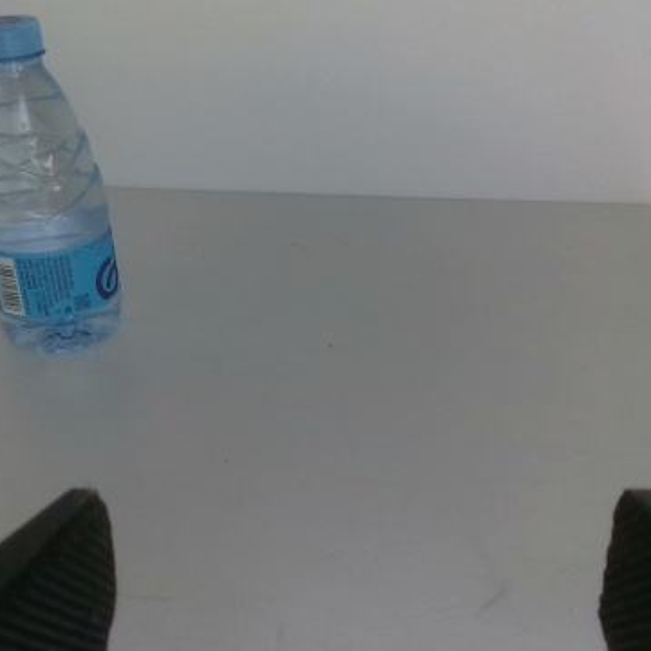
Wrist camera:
In the end effector frame, the vertical misalignment between the approach axis and the bottle is 0.3 inches up.
To line the gripper up with the bottle, it needs to move 5.6 inches left.
Projected onto the approach axis, the distance from the fingertips to the bottle comes to 11.3 inches.
